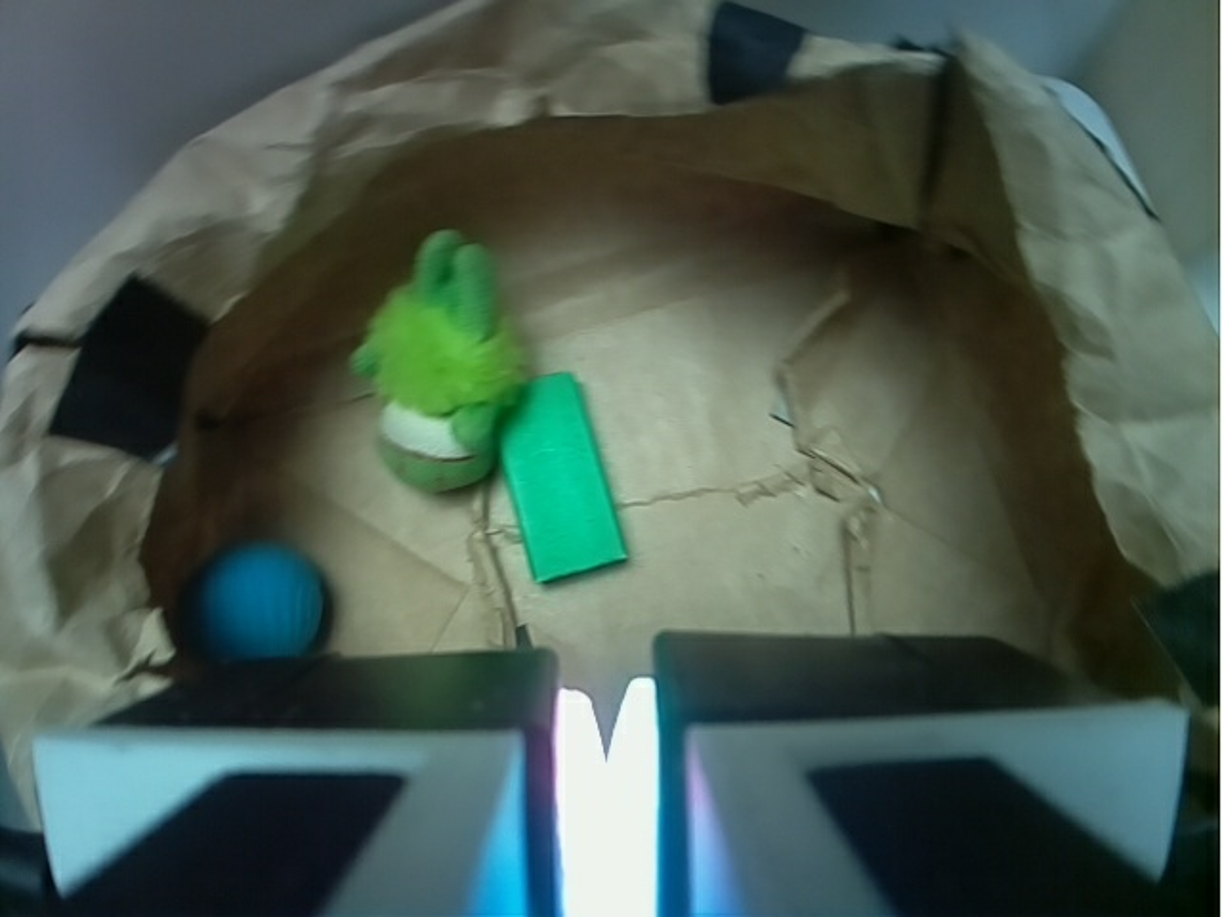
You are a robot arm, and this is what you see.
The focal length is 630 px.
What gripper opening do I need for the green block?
2.9 centimeters
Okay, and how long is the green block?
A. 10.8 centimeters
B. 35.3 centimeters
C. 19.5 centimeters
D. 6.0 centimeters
D
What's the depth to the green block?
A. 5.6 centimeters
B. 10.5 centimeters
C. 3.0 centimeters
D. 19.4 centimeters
D
